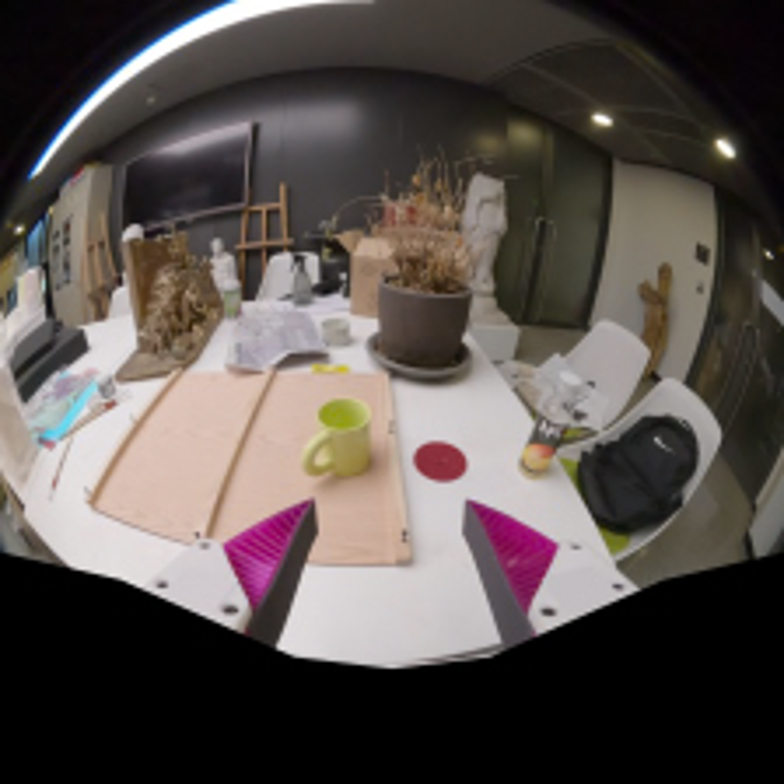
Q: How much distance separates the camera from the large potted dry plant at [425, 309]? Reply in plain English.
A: The large potted dry plant at [425, 309] lies at roughly 62.7 cm from the camera.
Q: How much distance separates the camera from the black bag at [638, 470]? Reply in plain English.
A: The black bag at [638, 470] lies at roughly 63.5 cm from the camera.
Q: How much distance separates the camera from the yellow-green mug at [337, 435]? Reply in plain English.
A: The yellow-green mug at [337, 435] lies at roughly 40.0 cm from the camera.
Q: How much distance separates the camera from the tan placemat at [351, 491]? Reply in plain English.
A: The tan placemat at [351, 491] lies at roughly 42.7 cm from the camera.
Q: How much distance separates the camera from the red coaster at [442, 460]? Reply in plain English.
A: The red coaster at [442, 460] lies at roughly 49.4 cm from the camera.
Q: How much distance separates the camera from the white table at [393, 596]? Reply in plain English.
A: The white table at [393, 596] lies at roughly 29.7 cm from the camera.
